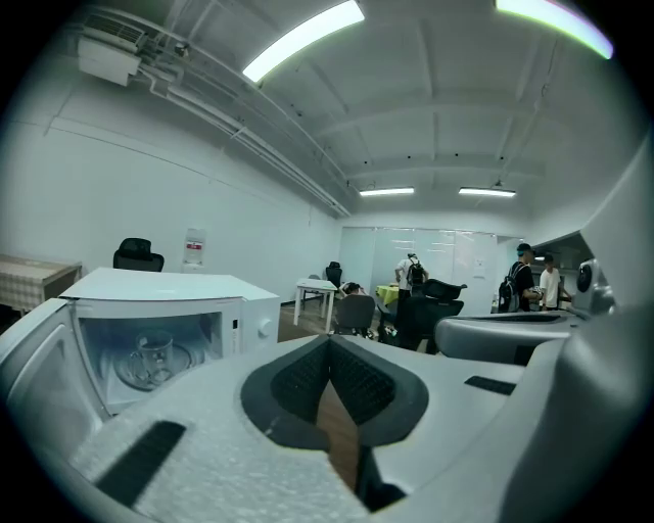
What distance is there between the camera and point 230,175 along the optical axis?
203.8cm

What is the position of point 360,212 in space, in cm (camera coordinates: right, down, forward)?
(100.5, -143.4, 460.0)

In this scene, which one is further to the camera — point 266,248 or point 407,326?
point 266,248

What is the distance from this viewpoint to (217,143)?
5.687ft

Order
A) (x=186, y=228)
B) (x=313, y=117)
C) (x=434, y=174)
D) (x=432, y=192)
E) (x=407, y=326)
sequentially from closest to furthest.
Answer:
(x=407, y=326) → (x=186, y=228) → (x=313, y=117) → (x=434, y=174) → (x=432, y=192)

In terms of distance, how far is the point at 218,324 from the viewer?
11.83 inches

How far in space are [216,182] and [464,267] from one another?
17.524 feet

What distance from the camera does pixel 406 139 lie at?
241.1cm

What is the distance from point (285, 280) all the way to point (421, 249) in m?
3.452

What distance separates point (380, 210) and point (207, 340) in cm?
468.2

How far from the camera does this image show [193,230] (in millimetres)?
1636

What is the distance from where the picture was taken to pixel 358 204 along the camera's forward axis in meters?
4.659

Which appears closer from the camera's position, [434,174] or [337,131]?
[337,131]

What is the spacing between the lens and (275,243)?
9.744 ft

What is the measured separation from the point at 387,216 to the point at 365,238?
92.2 centimetres

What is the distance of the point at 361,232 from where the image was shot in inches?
178.85

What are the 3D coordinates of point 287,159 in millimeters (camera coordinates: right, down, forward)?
(-667, -1668, 2283)

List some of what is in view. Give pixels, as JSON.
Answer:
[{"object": "microwave", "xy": [169, 306]}, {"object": "clear glass cup", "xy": [153, 355]}]
